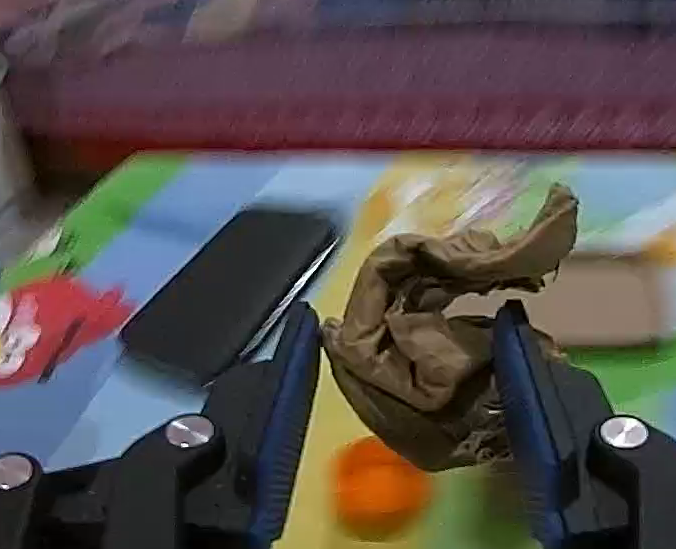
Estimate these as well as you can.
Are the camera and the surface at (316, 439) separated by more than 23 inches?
No
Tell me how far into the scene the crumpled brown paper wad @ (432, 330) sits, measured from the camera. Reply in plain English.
The crumpled brown paper wad @ (432, 330) sits about 4.9 inches away.
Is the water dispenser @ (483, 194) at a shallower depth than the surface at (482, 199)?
I can't spot any water dispenser.
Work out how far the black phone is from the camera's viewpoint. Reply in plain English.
Somewhere near 14.3 inches.
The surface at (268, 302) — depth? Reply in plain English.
About 13.8 inches.
